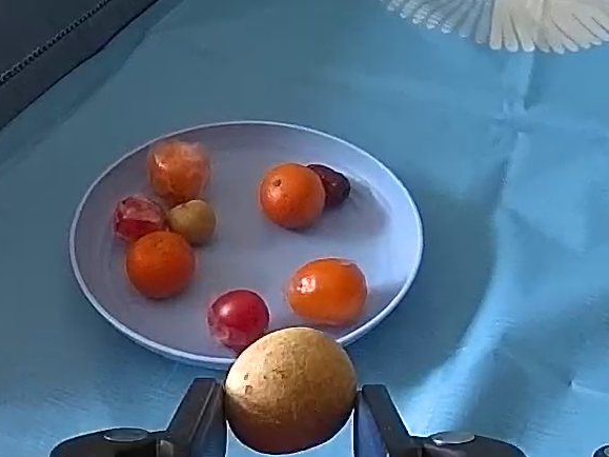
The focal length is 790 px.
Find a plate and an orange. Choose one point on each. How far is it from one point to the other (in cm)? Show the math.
Plate: at (377, 226), depth ≈ 46.3 cm
Orange: at (295, 198), depth ≈ 46.0 cm
Offset across the image ≈ 5.1 cm
Depth offset = 46.3 − 46.0 = 0.3 cm
Straight-line distance = √(offset across the image² + depth offset²) = √(5.1² + 0.3²) = 5.1 cm
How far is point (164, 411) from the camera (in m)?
0.378
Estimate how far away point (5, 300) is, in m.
0.419
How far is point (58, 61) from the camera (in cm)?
59.5
